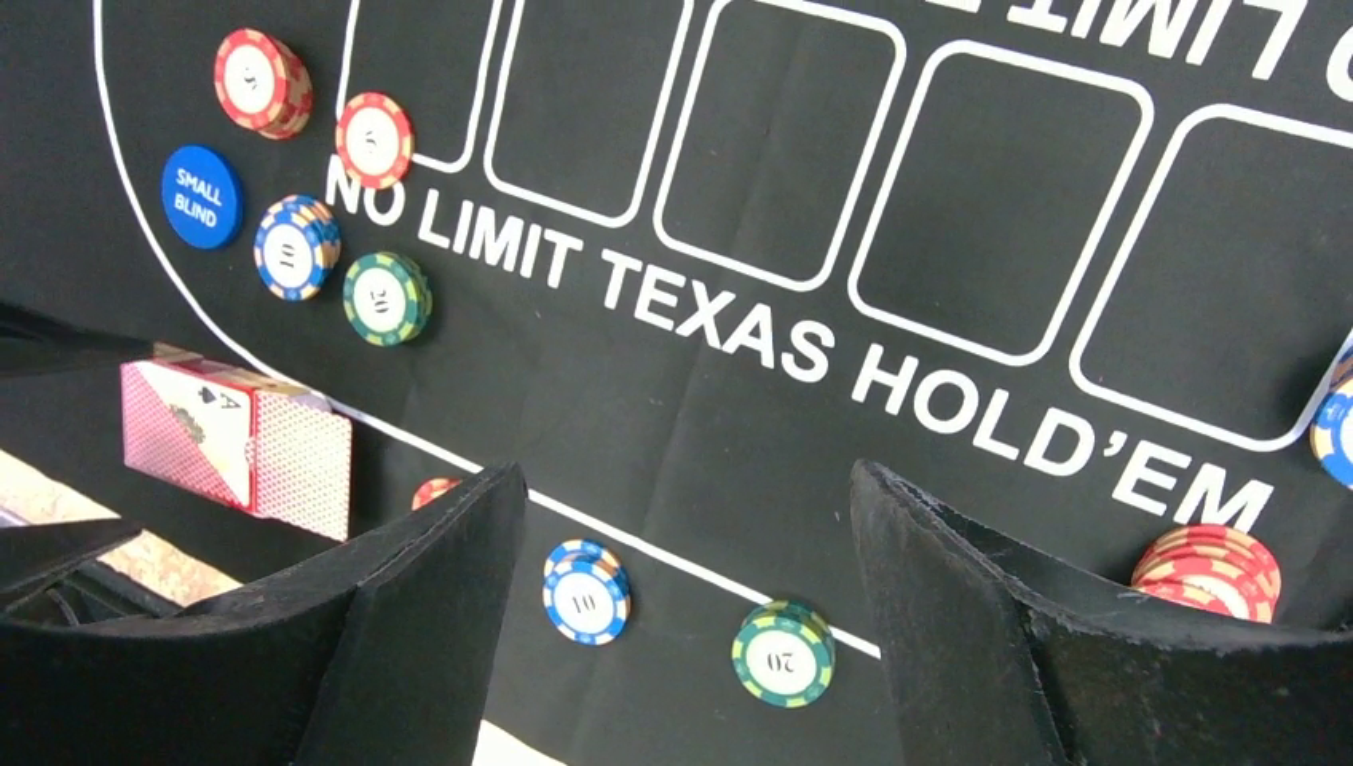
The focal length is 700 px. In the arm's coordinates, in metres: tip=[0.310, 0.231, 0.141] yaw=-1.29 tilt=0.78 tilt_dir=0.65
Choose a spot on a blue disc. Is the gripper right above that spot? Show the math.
Blue disc: at (200, 182)
Spot straight below the gripper: (792, 429)
Error right in the picture ≈ -0.286 m
Error up in the picture ≈ 0.108 m
Picture right, in the arm's axes = (cos(yaw), sin(yaw)) = (cos(-1.29), sin(-1.29)) = (0.277, -0.961)
Picture up, in the arm's axes = (-sin(yaw), cos(yaw)) = (0.961, 0.277)
Move = error right · picture right + error up · picture up = -0.286 · (0.277, -0.961) + 0.108 · (0.961, 0.277) = (0.025, 0.305) m
New position = tip + move = (0.310, 0.231) + (0.025, 0.305) = (0.335, 0.536) m
Distance to move = √(0.025² + 0.305²) = 0.306 m
Lined up (within 0.02 m)? 0.306 ≥ 0.02, so no
